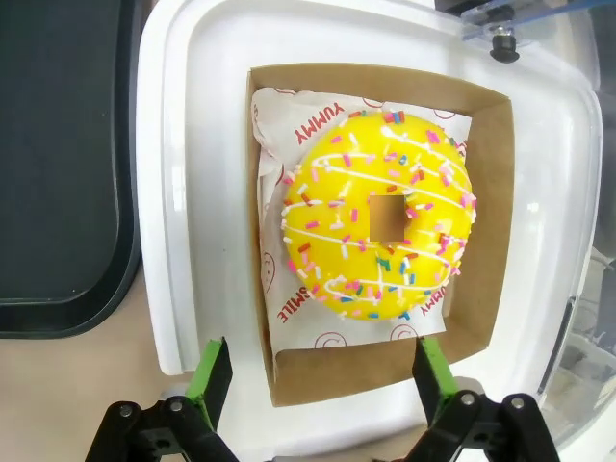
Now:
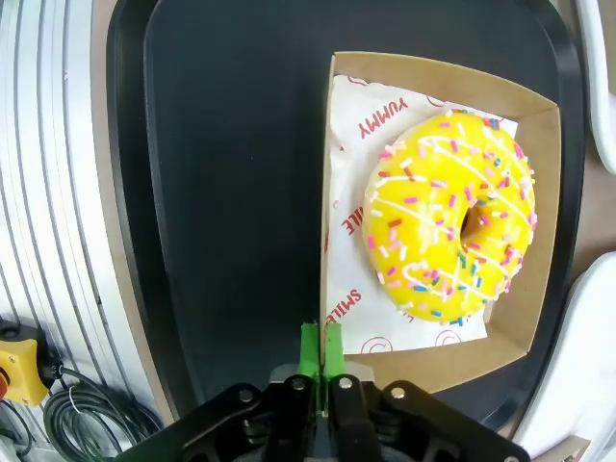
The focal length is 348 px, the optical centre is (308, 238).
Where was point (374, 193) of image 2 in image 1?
moved
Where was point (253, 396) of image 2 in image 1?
on the gripper
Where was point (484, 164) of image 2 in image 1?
moved
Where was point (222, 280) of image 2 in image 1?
out of view
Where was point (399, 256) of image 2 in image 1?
moved
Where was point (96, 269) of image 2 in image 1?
out of view
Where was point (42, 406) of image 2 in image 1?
out of view
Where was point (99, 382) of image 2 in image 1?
out of view
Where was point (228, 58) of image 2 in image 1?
out of view
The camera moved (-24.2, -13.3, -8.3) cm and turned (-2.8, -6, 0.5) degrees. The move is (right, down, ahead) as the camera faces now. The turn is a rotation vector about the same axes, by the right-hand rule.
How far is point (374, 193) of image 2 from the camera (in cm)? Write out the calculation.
Same point in image 1: it moved, so can't triangulate
Estimated depth ≈ 12.5 cm
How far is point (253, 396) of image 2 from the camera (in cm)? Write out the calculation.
Same point in image 1: it moves with the camera, so can't triangulate
Estimated depth ≈ 9.4 cm
